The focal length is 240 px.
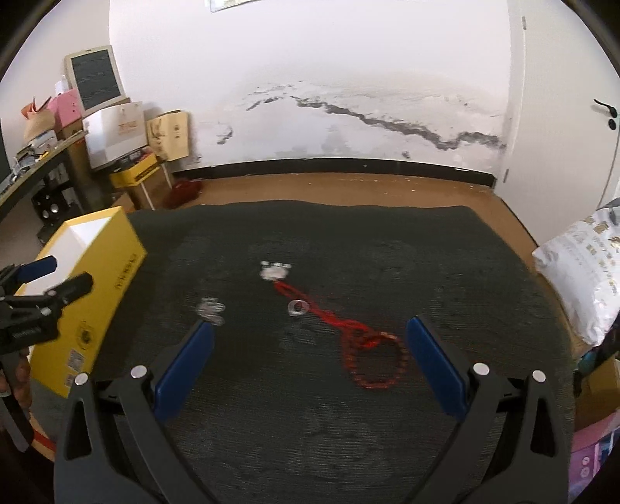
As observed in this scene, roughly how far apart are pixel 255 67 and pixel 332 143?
707mm

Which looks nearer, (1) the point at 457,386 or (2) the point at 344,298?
(1) the point at 457,386

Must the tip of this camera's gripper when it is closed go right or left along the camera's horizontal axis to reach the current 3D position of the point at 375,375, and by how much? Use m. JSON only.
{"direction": "right", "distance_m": 0.063}

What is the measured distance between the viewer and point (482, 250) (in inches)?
12.80

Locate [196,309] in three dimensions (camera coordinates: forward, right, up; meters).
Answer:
(0.279, -0.149, -0.072)

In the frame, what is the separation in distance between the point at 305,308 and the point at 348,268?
0.271 ft

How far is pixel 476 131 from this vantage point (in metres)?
1.16

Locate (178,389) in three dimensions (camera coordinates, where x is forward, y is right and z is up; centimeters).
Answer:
(6.8, -4.9, -5.0)

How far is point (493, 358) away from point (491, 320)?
0.06m

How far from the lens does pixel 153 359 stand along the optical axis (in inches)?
8.75

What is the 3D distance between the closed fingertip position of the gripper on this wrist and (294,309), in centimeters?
14.9

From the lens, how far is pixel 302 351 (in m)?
0.24

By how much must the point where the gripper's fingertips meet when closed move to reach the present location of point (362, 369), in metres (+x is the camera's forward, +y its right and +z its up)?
(0.086, 0.051, -0.080)

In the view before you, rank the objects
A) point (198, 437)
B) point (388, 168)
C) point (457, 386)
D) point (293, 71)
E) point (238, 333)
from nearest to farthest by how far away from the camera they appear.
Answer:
1. point (457, 386)
2. point (198, 437)
3. point (238, 333)
4. point (293, 71)
5. point (388, 168)

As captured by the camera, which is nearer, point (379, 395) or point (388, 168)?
point (379, 395)

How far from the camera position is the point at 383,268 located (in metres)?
0.31

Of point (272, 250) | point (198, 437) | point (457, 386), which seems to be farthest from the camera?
point (272, 250)

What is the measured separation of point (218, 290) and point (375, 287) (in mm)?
207

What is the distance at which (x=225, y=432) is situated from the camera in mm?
170

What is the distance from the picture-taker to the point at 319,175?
59.89 inches

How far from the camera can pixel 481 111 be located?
1.05 metres

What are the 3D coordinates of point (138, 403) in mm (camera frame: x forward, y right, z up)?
(47, -53, -46)

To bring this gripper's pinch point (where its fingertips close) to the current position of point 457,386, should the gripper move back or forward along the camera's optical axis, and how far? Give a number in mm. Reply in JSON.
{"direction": "back", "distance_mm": 68}

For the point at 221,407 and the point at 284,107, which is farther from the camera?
the point at 284,107

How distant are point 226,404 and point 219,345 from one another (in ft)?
0.23

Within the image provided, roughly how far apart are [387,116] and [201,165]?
1348 millimetres

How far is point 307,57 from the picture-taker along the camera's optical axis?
102.8 cm
